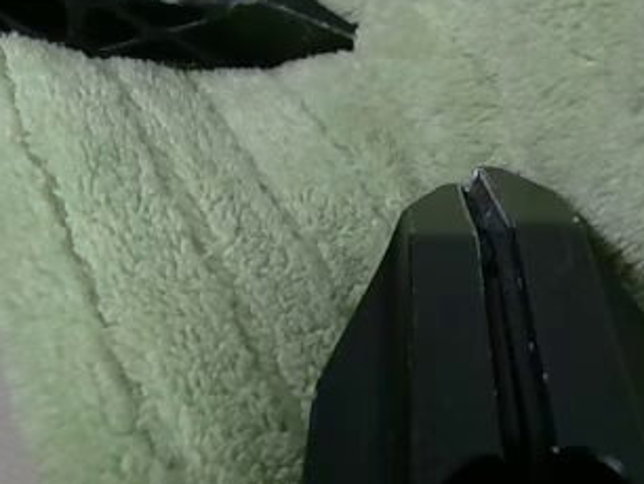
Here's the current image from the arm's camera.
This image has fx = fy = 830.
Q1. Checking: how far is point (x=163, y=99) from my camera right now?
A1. The depth is 10.9 centimetres.

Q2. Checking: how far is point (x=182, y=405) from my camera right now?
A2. The depth is 7.9 centimetres.

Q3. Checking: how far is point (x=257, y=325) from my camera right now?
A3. The depth is 8.7 centimetres.

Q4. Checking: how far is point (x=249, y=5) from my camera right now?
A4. The depth is 10.9 centimetres.

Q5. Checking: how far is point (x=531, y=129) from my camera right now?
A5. The depth is 9.2 centimetres.

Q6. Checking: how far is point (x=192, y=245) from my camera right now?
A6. The depth is 9.4 centimetres.

